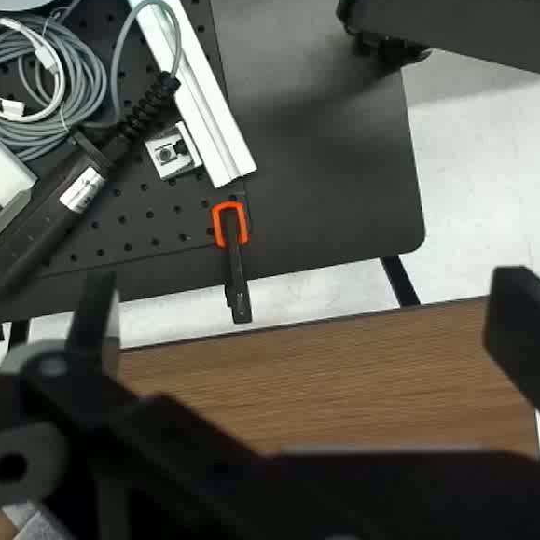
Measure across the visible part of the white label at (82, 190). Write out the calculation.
Physical size ≈ 3.9 cm
Opposite edges: (69, 207), (97, 173)
Apparent size = √((97 - 69)² + (207 - 173)²) = 44 px
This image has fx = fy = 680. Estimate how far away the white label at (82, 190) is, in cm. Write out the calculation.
Depth = focal length × physical size / apparent size = 680 × 3.9 / 44 = 60.3 cm
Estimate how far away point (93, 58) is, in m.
0.600
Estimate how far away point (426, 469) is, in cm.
9.2
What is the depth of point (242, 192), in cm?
62.2
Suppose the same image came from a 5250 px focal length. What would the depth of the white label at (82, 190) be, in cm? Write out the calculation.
Depth = focal length × physical size / apparent size = 5250 × 3.9 / 44 = 465.3 cm
